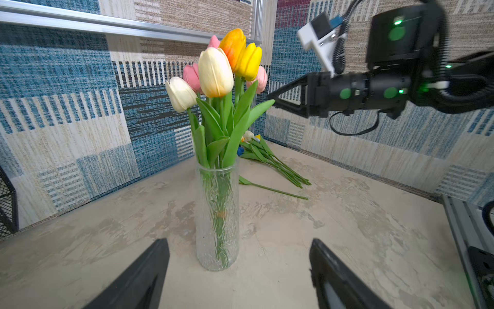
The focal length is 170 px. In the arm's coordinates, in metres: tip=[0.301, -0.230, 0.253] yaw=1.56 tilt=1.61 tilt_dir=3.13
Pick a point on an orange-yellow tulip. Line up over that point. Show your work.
Orange-yellow tulip: at (232, 44)
Spot straight below the gripper: below the image
Error right in the image ≈ -0.005 m
Error up in the image ≈ 0.172 m
Image right, in the arm's axes = (cos(yaw), sin(yaw)) = (cos(1.56), sin(1.56)) = (0.011, 1.000)
Image up, in the arm's axes = (-sin(yaw), cos(yaw)) = (-1.000, 0.011)
Move = error right × image right + error up × image up = -0.005 × (0.011, 1.000) + 0.172 × (-1.000, 0.011) = (-0.172, -0.003) m
Target = tip + move = (0.301, -0.230) + (-0.172, -0.003) = (0.129, -0.233) m
Distance to move = √((-0.172)² + (-0.003)²) = 0.172 m
Lined up to begin with (within 0.02 m)? 0.172 ≥ 0.02, so no
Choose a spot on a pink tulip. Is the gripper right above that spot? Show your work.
Pink tulip: at (191, 70)
Spot straight below the gripper: below the image
Error right in the image ≈ -0.066 m
Error up in the image ≈ 0.211 m
Image right, in the arm's axes = (cos(yaw), sin(yaw)) = (cos(1.56), sin(1.56)) = (0.011, 1.000)
Image up, in the arm's axes = (-sin(yaw), cos(yaw)) = (-1.000, 0.011)
Move = error right × image right + error up × image up = -0.066 × (0.011, 1.000) + 0.211 × (-1.000, 0.011) = (-0.212, -0.064) m
Target = tip + move = (0.301, -0.230) + (-0.212, -0.064) = (0.089, -0.294) m
Distance to move = √((-0.212)² + (-0.064)²) = 0.221 m
Lined up (within 0.02 m)? 0.221 ≥ 0.02, so no
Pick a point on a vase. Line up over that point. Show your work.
Vase: at (217, 219)
Spot straight below the gripper: below the image
Error right in the image ≈ -0.027 m
Error up in the image ≈ 0.138 m
Image right, in the arm's axes = (cos(yaw), sin(yaw)) = (cos(1.56), sin(1.56)) = (0.011, 1.000)
Image up, in the arm's axes = (-sin(yaw), cos(yaw)) = (-1.000, 0.011)
Move = error right × image right + error up × image up = -0.027 × (0.011, 1.000) + 0.138 × (-1.000, 0.011) = (-0.138, -0.025) m
Target = tip + move = (0.301, -0.230) + (-0.138, -0.025) = (0.163, -0.255) m
Distance to move = √((-0.138)² + (-0.025)²) = 0.140 m
Lined up to begin with (within 0.02 m)? 0.140 ≥ 0.02, so no
